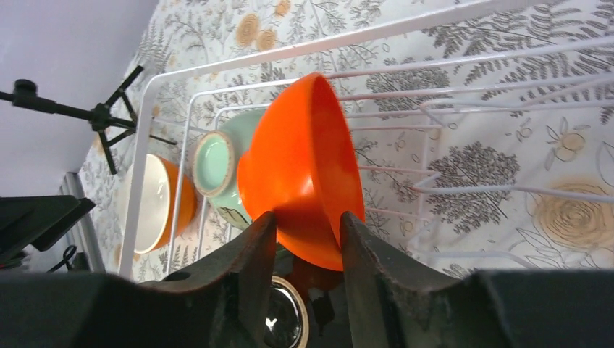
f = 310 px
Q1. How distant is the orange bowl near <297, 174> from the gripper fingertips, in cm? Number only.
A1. 2.6

